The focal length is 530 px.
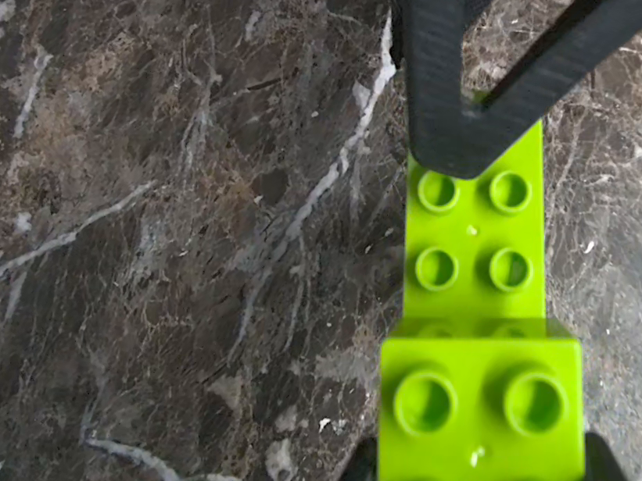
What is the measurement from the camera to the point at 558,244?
224 mm

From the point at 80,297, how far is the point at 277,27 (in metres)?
0.15

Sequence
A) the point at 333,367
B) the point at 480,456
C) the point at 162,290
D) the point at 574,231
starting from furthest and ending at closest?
the point at 162,290 → the point at 333,367 → the point at 574,231 → the point at 480,456

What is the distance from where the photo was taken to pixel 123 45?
29.7 cm

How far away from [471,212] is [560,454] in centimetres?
4.9

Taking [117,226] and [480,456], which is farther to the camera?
[117,226]

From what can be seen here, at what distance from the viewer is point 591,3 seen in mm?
81

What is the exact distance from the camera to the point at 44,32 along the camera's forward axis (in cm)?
31.0

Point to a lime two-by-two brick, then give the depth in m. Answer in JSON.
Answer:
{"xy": [482, 462], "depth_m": 0.080}

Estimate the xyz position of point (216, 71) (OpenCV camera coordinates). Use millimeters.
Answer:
(-50, -81, 281)

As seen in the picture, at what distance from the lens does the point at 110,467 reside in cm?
27.1

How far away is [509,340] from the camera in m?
0.08

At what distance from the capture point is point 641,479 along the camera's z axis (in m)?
0.21

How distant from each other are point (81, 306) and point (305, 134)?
0.12 m

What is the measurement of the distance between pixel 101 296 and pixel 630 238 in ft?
0.80

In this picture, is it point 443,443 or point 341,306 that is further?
point 341,306

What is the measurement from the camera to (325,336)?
251mm

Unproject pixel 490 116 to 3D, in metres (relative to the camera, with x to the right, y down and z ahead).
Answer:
(0.033, -0.023, 0.098)
